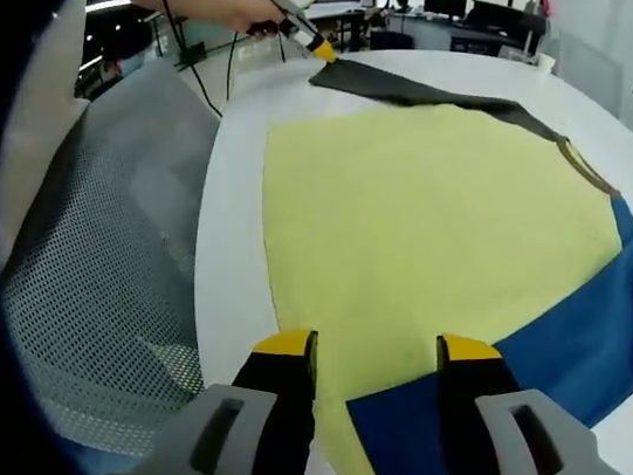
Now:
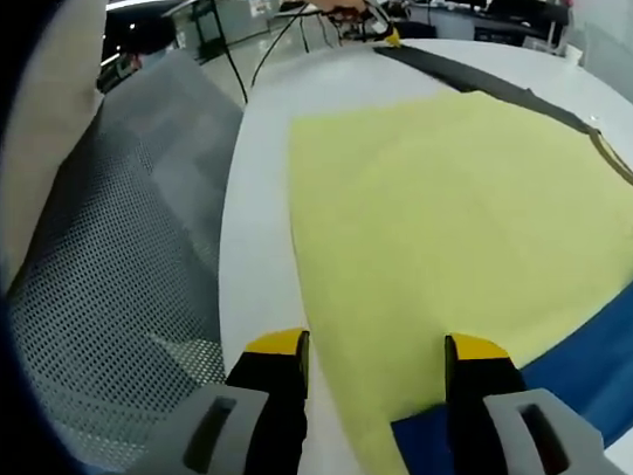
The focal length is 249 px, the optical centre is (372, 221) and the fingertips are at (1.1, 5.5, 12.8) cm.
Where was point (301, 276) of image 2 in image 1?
[273, 279]
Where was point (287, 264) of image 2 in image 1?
[260, 268]
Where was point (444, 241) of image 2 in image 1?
[407, 241]
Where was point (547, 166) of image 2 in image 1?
[510, 172]
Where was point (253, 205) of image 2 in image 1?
[228, 210]
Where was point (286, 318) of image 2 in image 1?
[259, 321]
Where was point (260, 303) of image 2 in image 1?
[236, 305]
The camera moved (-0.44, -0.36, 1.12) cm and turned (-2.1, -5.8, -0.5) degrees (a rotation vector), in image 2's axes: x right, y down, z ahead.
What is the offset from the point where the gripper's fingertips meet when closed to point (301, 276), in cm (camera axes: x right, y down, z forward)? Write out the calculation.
Same point in image 1: (273, 279)
Lens distortion: too large to triangulate
Estimated depth ≈ 15.3 cm
Right of the camera ≈ -4.6 cm
Down from the camera ≈ 3.6 cm
Offset = (right, down, depth) - fingertips = (-4.6, 3.6, 15.3) - (1.1, 5.5, 12.8) = (-5.7, -1.9, 2.5) cm
Between the fingers? no
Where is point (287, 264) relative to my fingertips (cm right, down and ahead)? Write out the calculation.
Same point in image 1: (260, 268)
Lens distortion: small
With the camera's turn undone = (260, 268) rotated by (2.1, 5.8, 0.5) degrees = (289, 256)
Disparity in y = 256 - 264 = -8 px, too small to triangulate
Estimated depth ≈ 16.1 cm
Right of the camera ≈ -5.8 cm
Down from the camera ≈ 3.0 cm
Offset = (right, down, depth) - fingertips = (-5.8, 3.0, 16.1) - (1.1, 5.5, 12.8) = (-6.9, -2.5, 3.3) cm
Between the fingers? no
